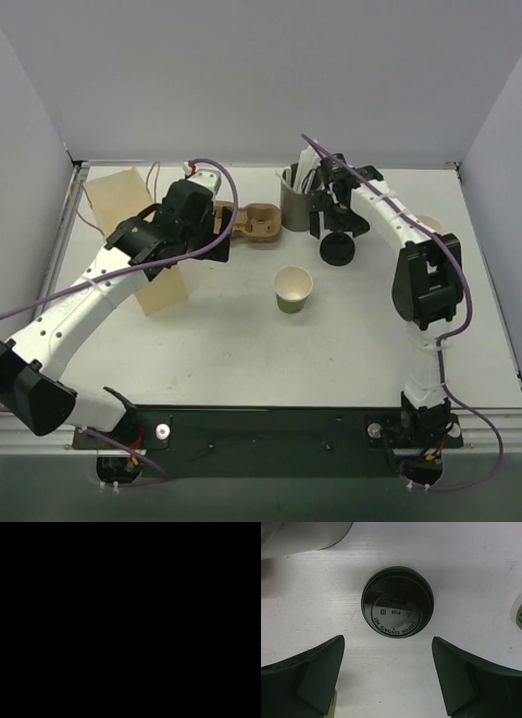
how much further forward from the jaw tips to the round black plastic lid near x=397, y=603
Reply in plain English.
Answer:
The axial distance from the jaws to the round black plastic lid near x=397, y=603 is 50 mm.
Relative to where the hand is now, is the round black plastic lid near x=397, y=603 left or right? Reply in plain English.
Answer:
For alignment with the round black plastic lid near x=397, y=603, the direction of travel is right.
